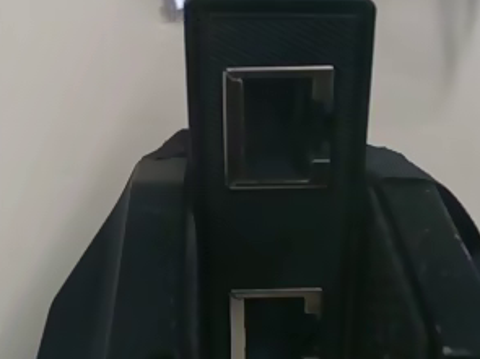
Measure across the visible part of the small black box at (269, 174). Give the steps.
Real size ≈ 2.0 cm
Edges: (189, 174), (363, 174)
Size in pixels = 363 - 189 = 174 px
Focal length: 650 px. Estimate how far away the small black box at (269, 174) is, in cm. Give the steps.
Distance = focal length * real size / size in pixels = 650 * 2.0 / 174 = 7.5 cm
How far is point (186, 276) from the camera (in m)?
0.065
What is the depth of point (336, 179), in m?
0.072
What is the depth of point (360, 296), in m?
0.076
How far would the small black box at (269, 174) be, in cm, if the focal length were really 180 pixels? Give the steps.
Distance = focal length * real size / size in pixels = 180 * 2.0 / 174 = 2.1 cm
